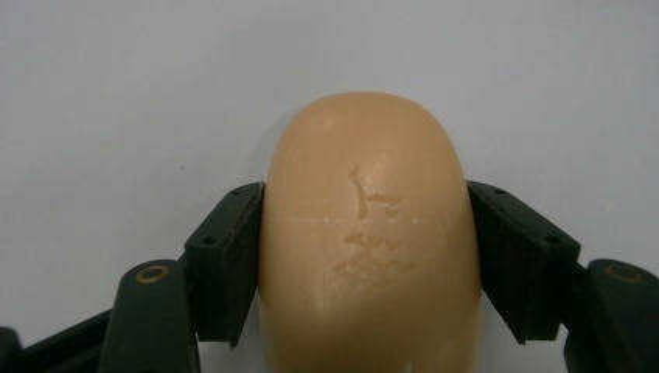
Question: Give me the range from the camera to the surface at (300, 104). Report lengths in centimetres.
Answer: 12.4 cm

Question: Given the surface at (395, 229) and the surface at (232, 76), return the one farther from the camera.
Answer: the surface at (232, 76)

Question: Give me the range from the camera to the surface at (210, 66). Report lengths in centimetres.
Answer: 13.0 cm

Question: depth from camera for the surface at (283, 98)
Report lengths in centimetres.
Answer: 12.4 cm

